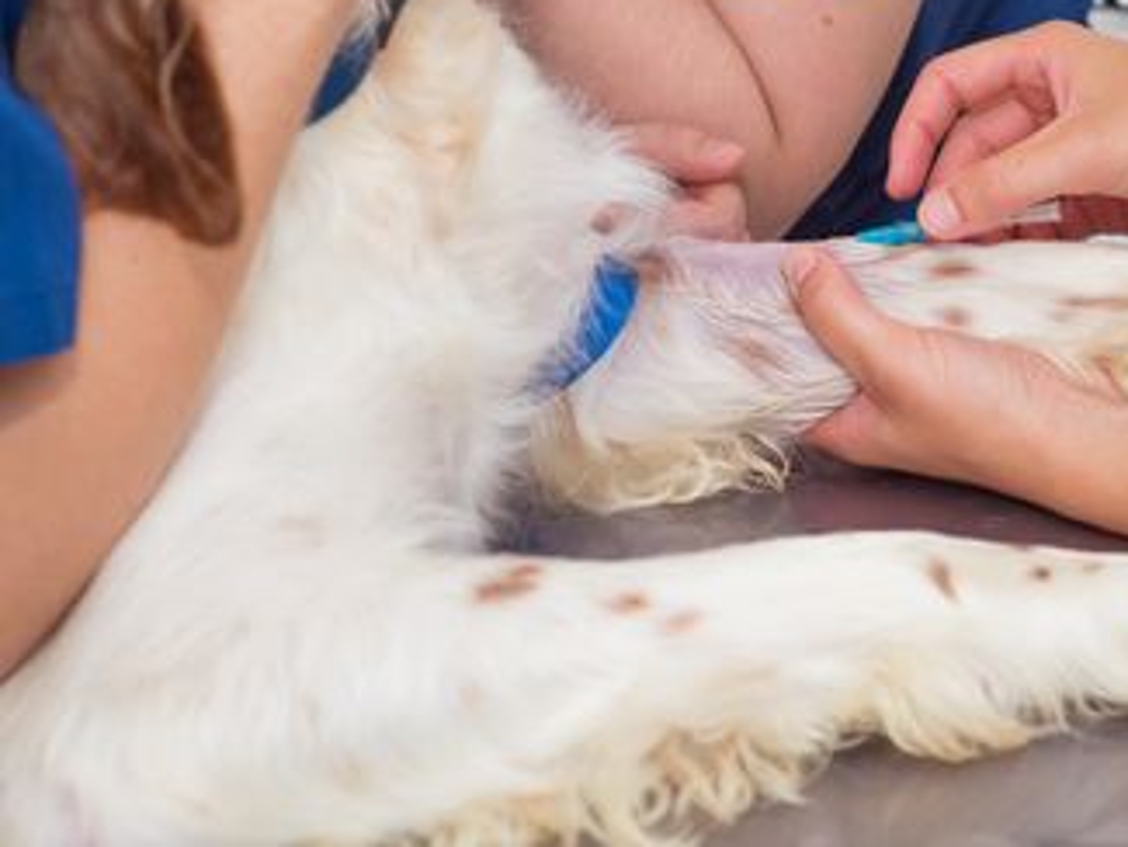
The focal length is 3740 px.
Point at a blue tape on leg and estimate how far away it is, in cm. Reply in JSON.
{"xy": [595, 324], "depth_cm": 135.8}
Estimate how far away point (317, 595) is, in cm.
117.8
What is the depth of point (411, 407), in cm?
124.5
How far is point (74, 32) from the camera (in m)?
1.091
